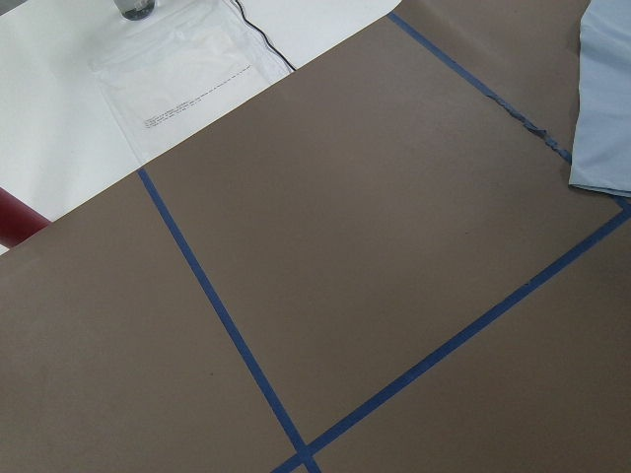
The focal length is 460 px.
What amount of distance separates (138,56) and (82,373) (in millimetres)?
604

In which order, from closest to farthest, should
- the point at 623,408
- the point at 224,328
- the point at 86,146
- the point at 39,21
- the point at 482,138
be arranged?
the point at 623,408, the point at 224,328, the point at 482,138, the point at 86,146, the point at 39,21

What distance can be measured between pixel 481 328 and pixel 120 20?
87.7cm

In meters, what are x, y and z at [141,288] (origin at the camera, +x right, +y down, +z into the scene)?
(-0.196, 0.055, 0.515)

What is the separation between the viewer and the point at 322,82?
1.974ft

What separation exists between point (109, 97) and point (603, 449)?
2.814 ft

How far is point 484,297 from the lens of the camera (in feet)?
1.472

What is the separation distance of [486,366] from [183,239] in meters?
0.350

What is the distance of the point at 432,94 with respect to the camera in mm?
565

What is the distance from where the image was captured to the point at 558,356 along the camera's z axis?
415 mm

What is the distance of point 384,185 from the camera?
0.521 meters

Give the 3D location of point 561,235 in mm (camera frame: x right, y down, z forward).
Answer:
(248, -4, 463)

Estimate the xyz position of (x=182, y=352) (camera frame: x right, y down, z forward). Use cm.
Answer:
(-13.8, 11.7, 47.5)

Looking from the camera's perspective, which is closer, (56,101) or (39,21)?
(56,101)

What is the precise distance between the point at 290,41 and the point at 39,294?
0.557m

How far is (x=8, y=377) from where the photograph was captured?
0.494 m

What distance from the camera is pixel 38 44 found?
0.910 meters

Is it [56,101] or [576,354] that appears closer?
[576,354]

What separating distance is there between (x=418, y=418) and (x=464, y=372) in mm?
60

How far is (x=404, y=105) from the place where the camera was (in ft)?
1.849

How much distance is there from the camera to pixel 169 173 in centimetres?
57.8

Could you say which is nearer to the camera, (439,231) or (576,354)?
(576,354)

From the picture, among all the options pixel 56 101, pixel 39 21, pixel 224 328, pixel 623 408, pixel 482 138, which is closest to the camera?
pixel 623 408
